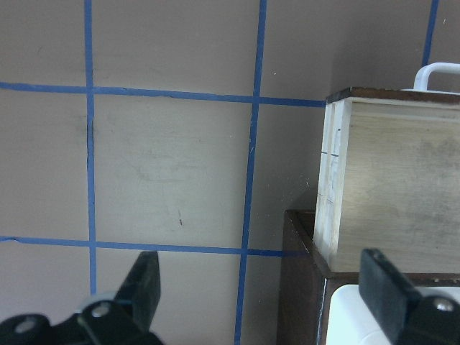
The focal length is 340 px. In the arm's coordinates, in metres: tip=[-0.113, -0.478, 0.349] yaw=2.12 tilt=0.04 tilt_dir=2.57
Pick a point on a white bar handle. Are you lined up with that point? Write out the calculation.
White bar handle: pixel (443, 67)
Going straight down, the gripper lands at: (239, 154)
Offset right in the picture: about 0.204 m
Offset up in the picture: about 0.105 m
Picture right, in the arm's axes = (cos(yaw), sin(yaw)) = (cos(2.12), sin(2.12)) = (-0.522, 0.853)
Picture up, in the arm's axes = (-sin(yaw), cos(yaw)) = (-0.853, -0.522)
Move = offset right * picture right + offset up * picture up = 0.204 * (-0.522, 0.853) + 0.105 * (-0.853, -0.522) = (-0.196, 0.119) m
New position = tip + move = (-0.113, -0.478) + (-0.196, 0.119) = (-0.309, -0.359) m
Length of the move = sqrt((-0.196)^2 + 0.119^2) = 0.229 m
Lined up (within 0.02 m)? 0.229 >= 0.02, so no
